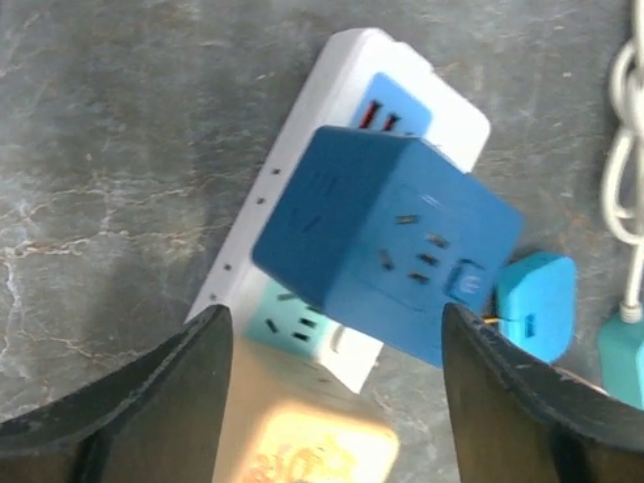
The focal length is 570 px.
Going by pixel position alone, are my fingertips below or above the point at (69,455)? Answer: above
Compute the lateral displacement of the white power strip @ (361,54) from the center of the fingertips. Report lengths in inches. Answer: 0.4 inches right
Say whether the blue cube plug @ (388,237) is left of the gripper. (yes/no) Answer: no
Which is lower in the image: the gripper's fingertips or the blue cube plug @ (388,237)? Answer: the gripper's fingertips
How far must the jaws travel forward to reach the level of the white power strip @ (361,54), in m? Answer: about 0.110 metres
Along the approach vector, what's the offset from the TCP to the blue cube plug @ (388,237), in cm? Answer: about 2.6 centimetres
